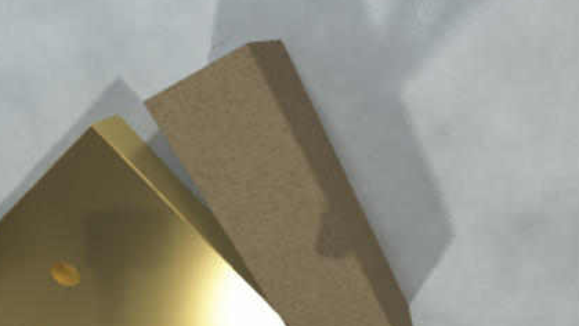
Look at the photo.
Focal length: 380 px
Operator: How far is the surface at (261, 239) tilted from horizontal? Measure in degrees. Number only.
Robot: 0
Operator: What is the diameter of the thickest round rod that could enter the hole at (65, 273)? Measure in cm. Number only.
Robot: 1.8
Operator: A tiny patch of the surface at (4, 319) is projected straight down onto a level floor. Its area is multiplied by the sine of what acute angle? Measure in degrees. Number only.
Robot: 90
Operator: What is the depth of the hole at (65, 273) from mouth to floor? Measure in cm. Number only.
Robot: 0.7
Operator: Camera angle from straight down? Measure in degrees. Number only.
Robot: 21
